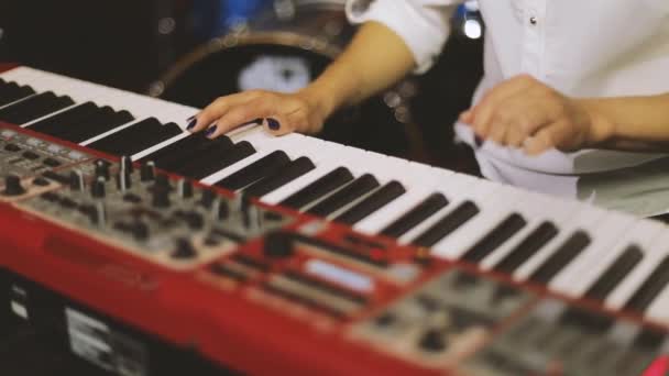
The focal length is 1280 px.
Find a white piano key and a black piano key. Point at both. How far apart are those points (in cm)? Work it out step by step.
White piano key: at (603, 255), depth ≈ 112.6 cm
Black piano key: at (135, 137), depth ≈ 135.3 cm
Gap in the image plane ≈ 46.1 cm
Depth gap = 135.3 - 112.6 = 22.7 cm
Total distance = √(gap in the image plane² + depth gap²) = √(46.1² + 22.7²) = 51.4 cm
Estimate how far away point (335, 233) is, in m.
1.11
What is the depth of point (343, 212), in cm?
119.3
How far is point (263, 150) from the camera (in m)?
1.33
